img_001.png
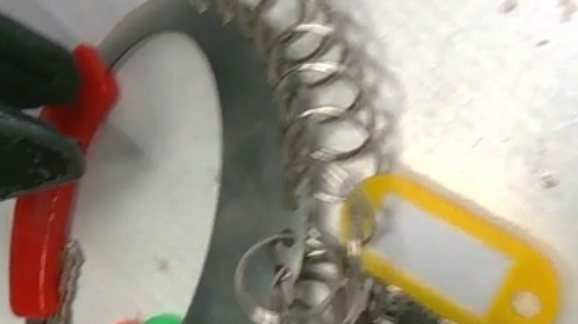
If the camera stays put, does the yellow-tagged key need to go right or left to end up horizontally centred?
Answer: Left
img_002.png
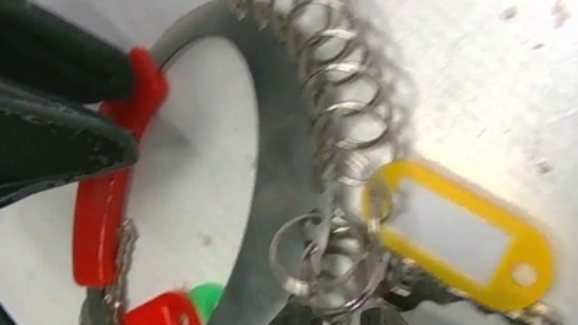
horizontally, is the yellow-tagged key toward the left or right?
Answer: Right
